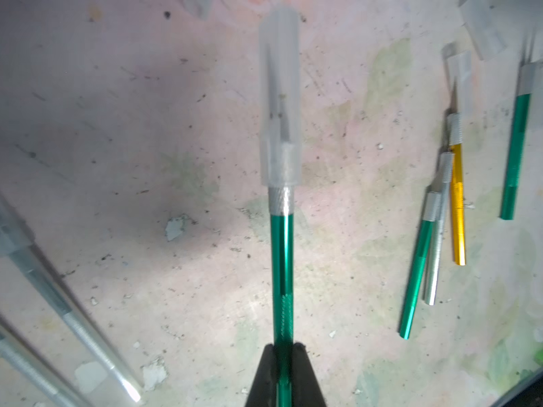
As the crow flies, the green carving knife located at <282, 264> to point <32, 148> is 5 in.
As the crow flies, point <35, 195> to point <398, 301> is 9 in.
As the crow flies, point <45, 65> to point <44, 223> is 3 in.
